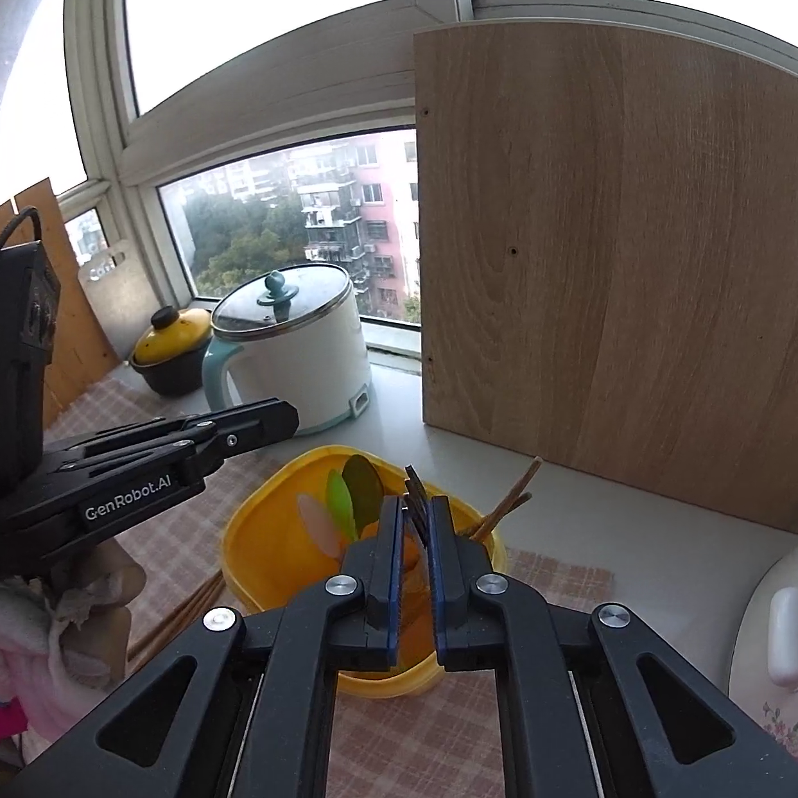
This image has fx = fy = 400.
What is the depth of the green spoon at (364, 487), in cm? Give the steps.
True size ≈ 4.4 cm
Endpoints: (356, 455), (373, 522)
Size in pixels = √((373 - 356)² + (522 - 455)²) = 69 px
Distance from the camera = focal length × true size / size in pixels = 400 × 4.4 / 69 = 25.5 cm
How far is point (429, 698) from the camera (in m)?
0.234
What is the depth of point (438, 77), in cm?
24.4
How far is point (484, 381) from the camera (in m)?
0.385
